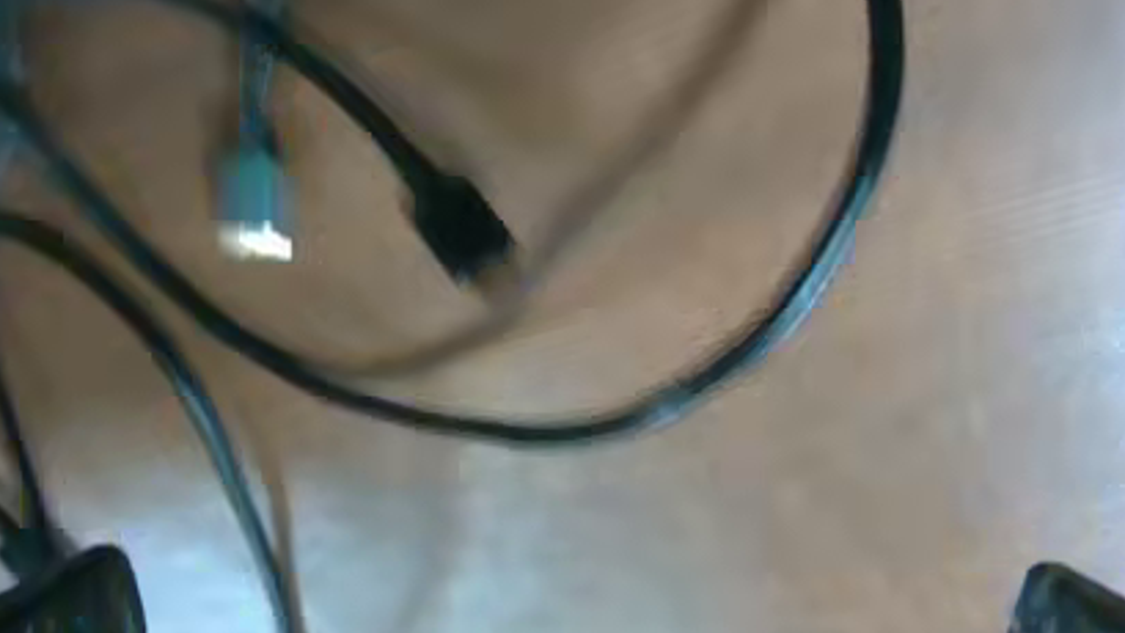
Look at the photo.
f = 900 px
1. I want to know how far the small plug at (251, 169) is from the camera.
0.237m
